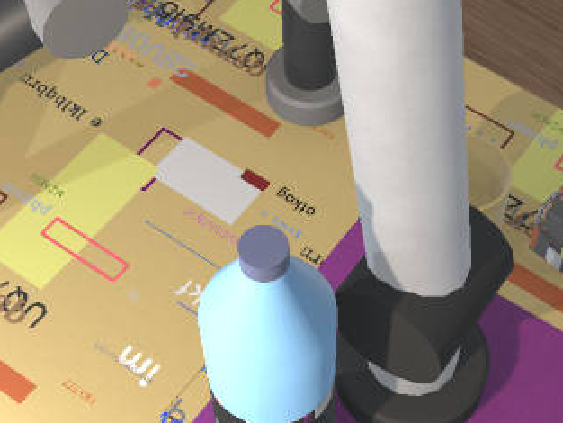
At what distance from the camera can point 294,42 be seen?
1079 mm

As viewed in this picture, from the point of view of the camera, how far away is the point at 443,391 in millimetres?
957

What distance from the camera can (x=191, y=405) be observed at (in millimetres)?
996

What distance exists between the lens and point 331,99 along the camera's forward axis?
3.687 ft

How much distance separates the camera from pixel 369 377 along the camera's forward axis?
96.6 cm

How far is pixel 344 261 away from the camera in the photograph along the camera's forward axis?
1.066 meters

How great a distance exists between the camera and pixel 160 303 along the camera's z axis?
1.049 meters

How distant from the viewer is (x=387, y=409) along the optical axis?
950mm
